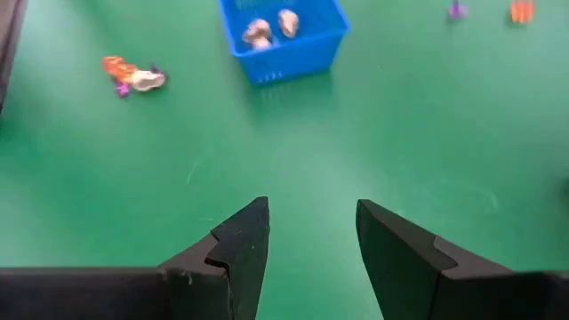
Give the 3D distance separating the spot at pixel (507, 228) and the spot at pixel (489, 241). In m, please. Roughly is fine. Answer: ~0.02 m
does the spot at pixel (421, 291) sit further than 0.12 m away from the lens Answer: no
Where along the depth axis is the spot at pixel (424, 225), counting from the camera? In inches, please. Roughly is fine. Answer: ~9 in
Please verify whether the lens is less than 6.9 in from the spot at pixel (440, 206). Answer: no
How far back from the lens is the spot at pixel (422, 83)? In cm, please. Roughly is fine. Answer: ~30 cm
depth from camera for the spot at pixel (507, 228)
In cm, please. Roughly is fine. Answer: ~22 cm
